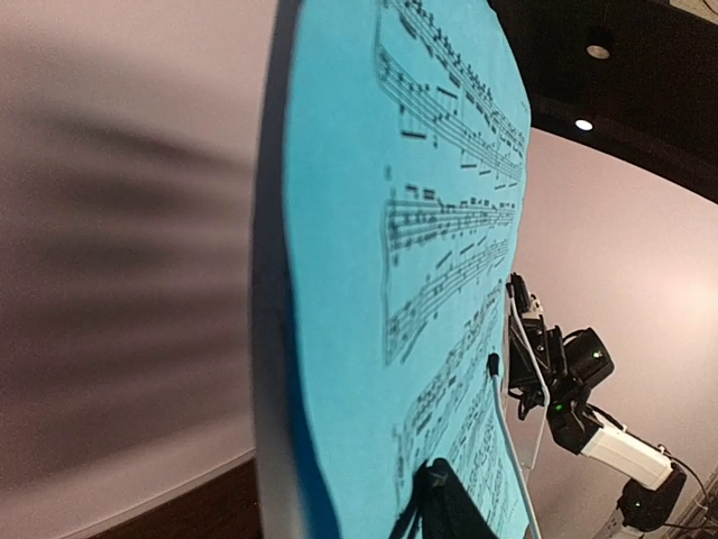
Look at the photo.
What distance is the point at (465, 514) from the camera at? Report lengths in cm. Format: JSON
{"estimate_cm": 6.6}
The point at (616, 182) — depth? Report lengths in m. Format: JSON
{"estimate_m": 0.639}
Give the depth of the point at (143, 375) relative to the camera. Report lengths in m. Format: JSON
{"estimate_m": 0.496}
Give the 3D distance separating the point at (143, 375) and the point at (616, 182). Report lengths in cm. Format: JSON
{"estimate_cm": 92.8}
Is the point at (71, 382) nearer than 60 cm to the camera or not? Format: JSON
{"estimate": true}
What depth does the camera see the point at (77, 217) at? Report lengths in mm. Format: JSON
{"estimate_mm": 333}
